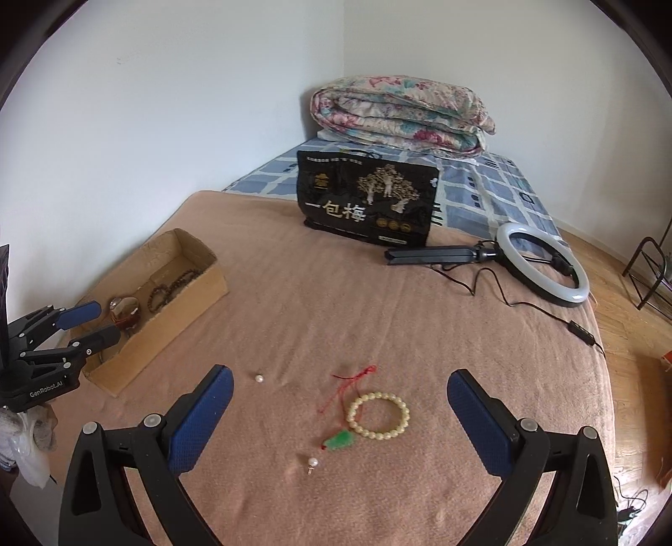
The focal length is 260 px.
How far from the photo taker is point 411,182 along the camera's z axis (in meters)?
0.36

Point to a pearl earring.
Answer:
(312, 463)

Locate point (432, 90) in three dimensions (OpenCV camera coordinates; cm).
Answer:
(35.4, -75.1, 69.8)

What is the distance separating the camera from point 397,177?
1.169 feet

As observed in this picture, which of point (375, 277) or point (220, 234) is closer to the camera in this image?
point (375, 277)

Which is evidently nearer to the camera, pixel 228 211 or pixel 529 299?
pixel 529 299

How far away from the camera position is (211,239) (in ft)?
1.52

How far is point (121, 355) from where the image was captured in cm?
22.5

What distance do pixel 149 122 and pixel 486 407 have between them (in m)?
0.69

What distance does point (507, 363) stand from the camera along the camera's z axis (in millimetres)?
282

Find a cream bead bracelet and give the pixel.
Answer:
(378, 415)

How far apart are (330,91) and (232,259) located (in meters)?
0.85

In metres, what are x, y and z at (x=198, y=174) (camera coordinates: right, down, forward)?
(-0.379, -0.319, 0.573)

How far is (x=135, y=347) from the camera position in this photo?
0.795 feet

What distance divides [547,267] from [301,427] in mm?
550

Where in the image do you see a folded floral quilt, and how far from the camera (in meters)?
(399, 111), 0.818 meters

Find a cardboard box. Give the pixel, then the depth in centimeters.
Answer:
(198, 290), 31.1 centimeters

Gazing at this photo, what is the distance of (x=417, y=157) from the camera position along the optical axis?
2.846ft

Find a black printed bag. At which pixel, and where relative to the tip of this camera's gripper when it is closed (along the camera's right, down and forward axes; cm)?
[366, 204], offset (4.5, -17.9, 27.5)

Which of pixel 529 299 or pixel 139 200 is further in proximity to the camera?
pixel 139 200

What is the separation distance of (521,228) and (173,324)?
71.3 cm

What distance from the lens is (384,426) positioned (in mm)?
241
